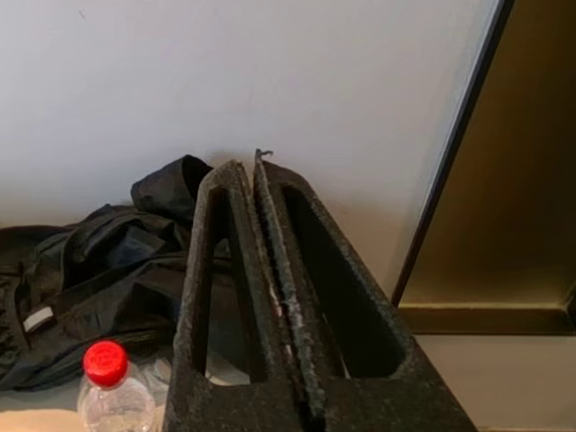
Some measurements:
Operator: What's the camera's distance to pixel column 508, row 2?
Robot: 65cm
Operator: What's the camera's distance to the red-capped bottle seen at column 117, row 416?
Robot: 51cm
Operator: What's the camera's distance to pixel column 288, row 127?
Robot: 74cm
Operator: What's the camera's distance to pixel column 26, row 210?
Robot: 80cm
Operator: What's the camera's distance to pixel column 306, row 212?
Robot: 12cm
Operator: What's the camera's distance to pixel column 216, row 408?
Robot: 8cm
